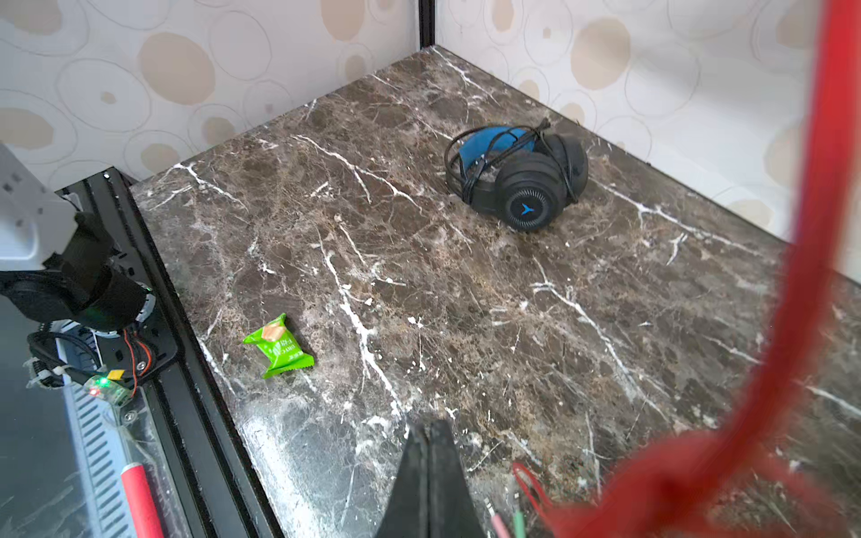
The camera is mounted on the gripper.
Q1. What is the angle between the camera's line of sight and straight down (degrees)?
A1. 32°

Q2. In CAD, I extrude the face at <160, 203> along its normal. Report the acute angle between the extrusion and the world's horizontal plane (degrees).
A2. 90°

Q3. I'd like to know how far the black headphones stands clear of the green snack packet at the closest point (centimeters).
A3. 28 cm

